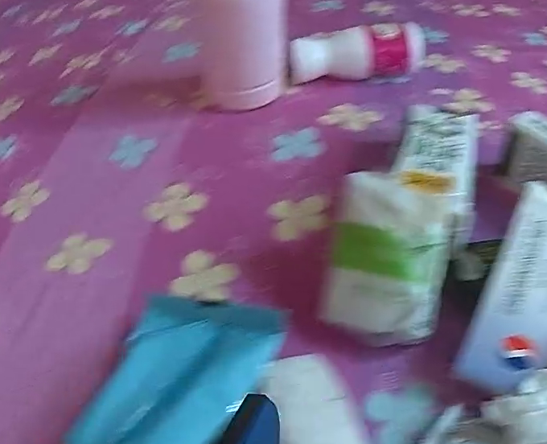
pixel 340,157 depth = 344 millimetres.
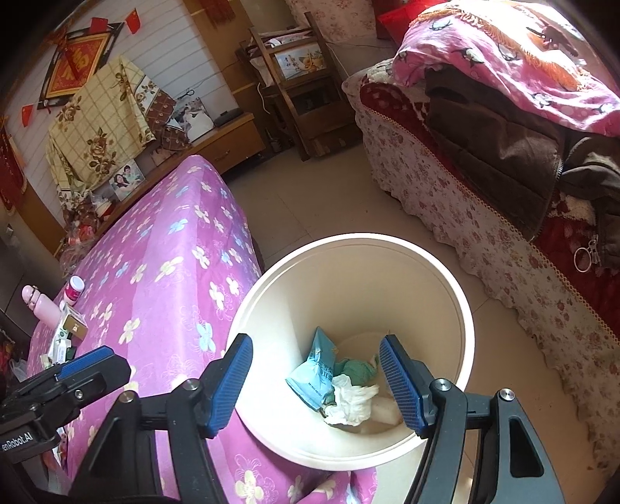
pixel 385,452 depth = 142 millimetres.
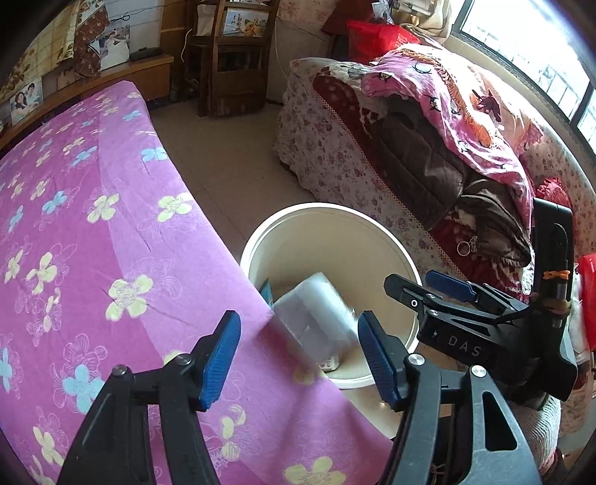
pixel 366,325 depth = 102 millimetres.
